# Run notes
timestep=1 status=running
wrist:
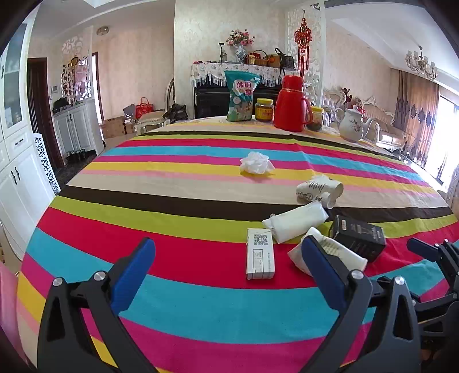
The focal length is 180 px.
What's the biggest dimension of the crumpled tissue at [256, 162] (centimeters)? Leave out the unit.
7.5

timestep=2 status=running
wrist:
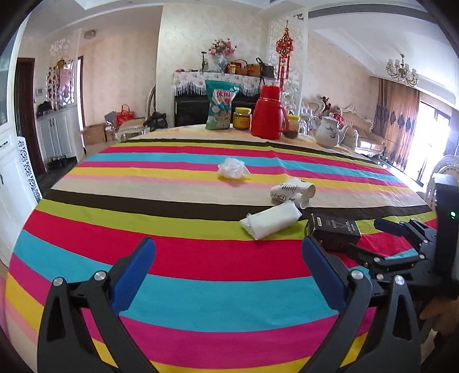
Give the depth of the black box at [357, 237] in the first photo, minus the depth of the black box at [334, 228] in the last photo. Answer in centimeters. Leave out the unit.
-4.2

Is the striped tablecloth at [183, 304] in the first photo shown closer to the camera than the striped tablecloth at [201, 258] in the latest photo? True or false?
true

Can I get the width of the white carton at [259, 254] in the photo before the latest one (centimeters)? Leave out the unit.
3.2

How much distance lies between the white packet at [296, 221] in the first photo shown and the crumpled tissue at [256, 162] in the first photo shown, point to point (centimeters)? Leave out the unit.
16.5

